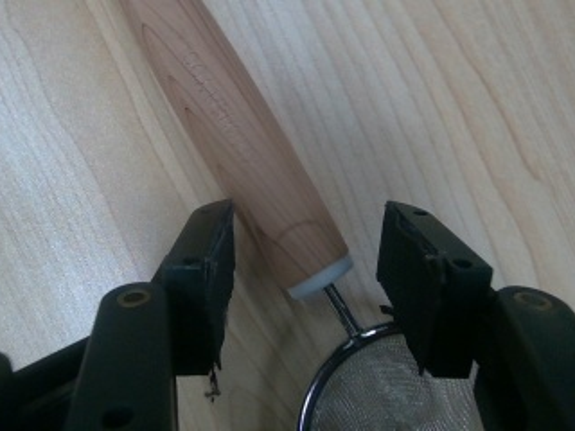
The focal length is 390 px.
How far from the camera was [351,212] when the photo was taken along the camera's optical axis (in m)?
0.134

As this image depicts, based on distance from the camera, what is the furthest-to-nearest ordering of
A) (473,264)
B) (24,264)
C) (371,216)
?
1. (371,216)
2. (24,264)
3. (473,264)

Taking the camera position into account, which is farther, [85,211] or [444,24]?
[444,24]

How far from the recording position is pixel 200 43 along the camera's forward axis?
113 mm

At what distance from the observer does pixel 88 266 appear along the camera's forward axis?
0.373ft

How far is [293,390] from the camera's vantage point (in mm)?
126

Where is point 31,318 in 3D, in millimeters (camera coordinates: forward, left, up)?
(110, 75, -30)

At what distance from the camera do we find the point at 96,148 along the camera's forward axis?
4.57 inches

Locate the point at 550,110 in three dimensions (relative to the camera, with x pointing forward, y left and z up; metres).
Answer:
(0.152, -0.100, 0.040)

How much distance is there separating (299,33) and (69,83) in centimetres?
7.6

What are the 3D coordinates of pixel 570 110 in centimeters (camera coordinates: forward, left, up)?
(15.4, -10.9, 4.0)

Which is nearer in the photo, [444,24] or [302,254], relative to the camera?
[302,254]

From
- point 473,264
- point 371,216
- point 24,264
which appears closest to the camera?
point 473,264

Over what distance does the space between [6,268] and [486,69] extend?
17.4 centimetres

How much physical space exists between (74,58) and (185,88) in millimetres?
37

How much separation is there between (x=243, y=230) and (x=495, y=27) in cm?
12.2

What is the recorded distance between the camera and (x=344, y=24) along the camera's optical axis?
0.136 metres

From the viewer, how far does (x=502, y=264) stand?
0.145m

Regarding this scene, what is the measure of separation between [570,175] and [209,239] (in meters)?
0.146

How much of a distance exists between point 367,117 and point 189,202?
0.067 metres

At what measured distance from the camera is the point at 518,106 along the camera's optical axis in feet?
0.491

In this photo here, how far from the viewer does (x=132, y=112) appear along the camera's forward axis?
119 millimetres

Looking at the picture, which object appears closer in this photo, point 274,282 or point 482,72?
point 274,282
